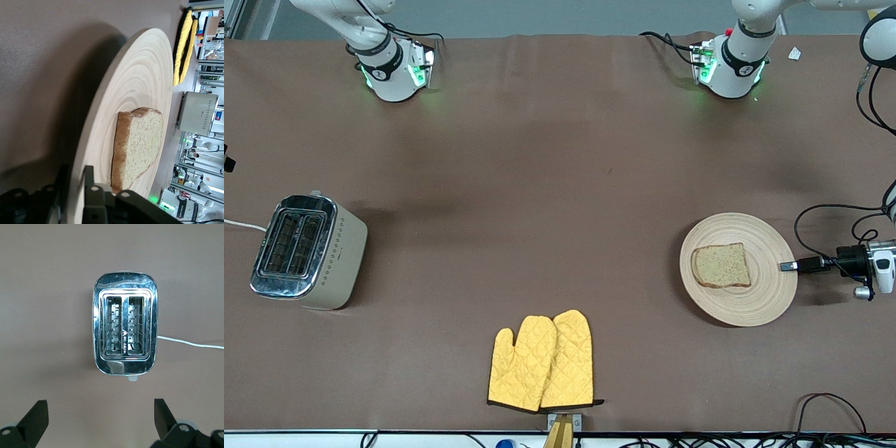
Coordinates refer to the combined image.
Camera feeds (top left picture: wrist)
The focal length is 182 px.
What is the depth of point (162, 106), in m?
0.339
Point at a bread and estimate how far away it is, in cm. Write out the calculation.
Pixel: (139, 144)
Edges: (133, 183), (141, 107)
Size in the image = sqrt((141 - 133)^2 + (183 - 107)^2) = 76 px
Actual size ≈ 11.9 cm
Depth = focal length * actual size / size in the image = 182 * 11.9 / 76 = 28.5 cm
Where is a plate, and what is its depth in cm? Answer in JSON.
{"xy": [141, 84], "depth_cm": 26.4}
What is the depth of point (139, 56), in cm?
20.7
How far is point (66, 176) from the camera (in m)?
0.151
